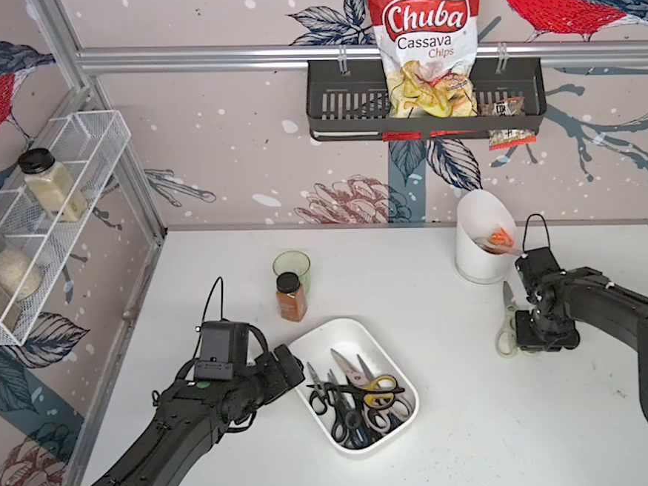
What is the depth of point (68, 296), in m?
0.961
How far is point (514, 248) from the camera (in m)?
1.065
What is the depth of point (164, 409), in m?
0.596
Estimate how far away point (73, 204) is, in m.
0.785
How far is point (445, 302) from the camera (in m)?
1.098
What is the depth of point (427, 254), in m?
1.214
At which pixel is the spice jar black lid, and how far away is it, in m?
(49, 181), 0.744 m
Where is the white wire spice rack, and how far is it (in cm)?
(39, 223), 80.6 cm
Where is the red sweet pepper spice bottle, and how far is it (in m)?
(292, 296), 1.014 m
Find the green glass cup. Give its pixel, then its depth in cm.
(287, 261), 109.6 cm
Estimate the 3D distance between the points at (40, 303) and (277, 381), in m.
0.329
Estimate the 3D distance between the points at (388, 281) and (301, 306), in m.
0.191
